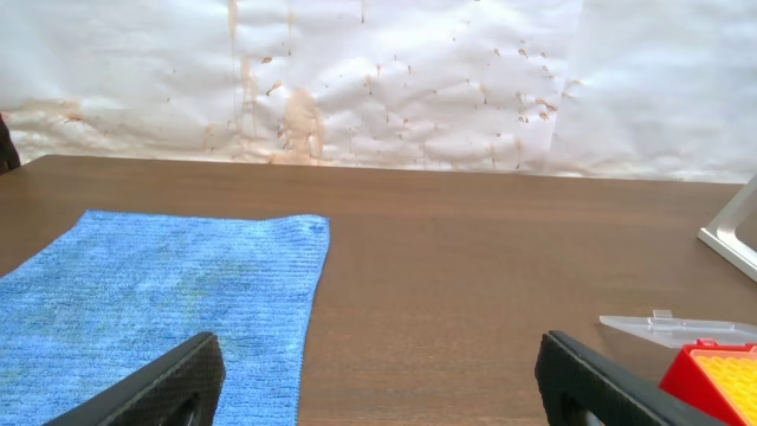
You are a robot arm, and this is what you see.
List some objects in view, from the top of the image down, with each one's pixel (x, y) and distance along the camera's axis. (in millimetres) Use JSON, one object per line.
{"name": "silver metal stand", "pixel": [719, 234], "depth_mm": 446}
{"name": "blue towel", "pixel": [116, 292], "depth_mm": 351}
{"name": "clear plastic lid", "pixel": [662, 329], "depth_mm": 334}
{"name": "red and yellow box", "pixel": [720, 381], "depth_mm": 231}

